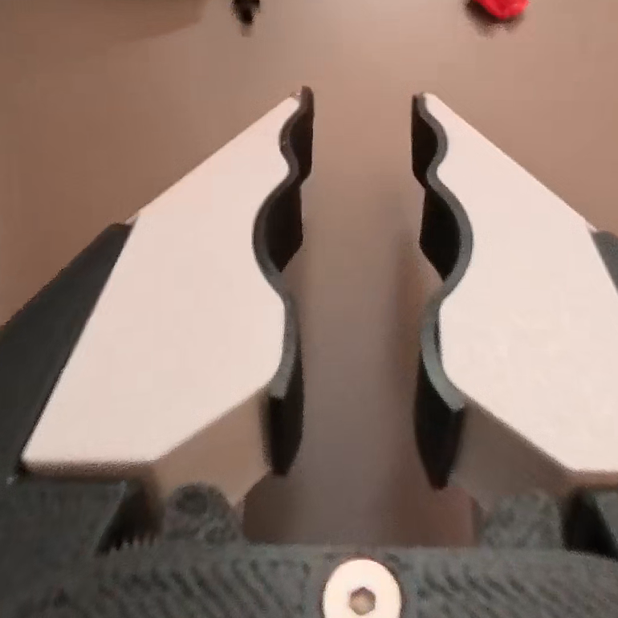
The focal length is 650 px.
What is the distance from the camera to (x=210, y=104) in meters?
0.176

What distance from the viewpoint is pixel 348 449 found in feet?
0.562

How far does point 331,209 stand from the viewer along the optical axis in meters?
0.173

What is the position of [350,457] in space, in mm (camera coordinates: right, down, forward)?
(11, 33, 171)

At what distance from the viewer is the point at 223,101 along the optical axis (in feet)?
0.576

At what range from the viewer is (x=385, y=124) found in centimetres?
17.3

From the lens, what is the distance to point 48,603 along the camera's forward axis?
0.059 metres

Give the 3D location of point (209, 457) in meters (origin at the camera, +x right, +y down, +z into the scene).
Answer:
(-0.010, 0.014, 0.073)

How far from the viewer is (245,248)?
0.091 metres

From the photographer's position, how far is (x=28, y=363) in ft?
0.262

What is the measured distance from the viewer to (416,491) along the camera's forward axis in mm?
170
